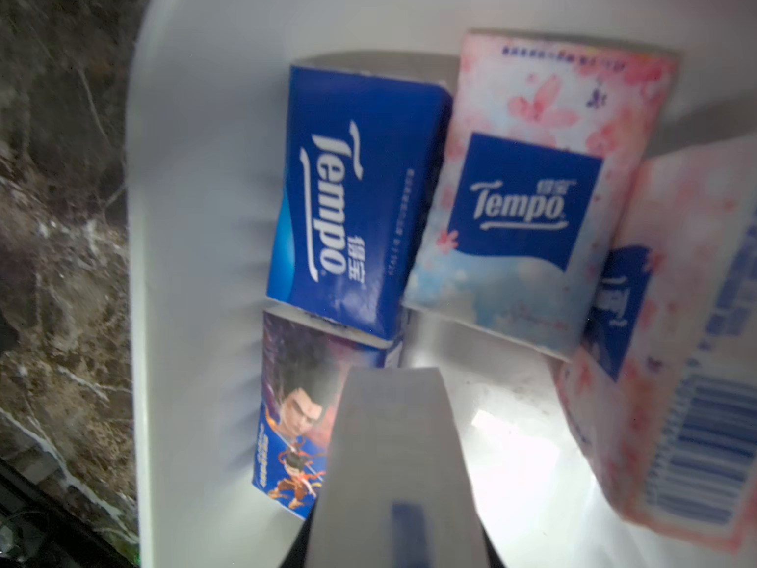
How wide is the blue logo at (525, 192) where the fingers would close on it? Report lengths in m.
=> 0.033 m
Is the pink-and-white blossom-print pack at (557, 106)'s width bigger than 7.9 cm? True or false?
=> False
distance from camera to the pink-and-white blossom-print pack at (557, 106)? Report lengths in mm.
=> 83 mm
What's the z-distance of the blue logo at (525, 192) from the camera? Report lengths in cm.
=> 8.9 cm
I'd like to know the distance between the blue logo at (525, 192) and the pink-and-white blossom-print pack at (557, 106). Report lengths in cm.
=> 2.1 cm
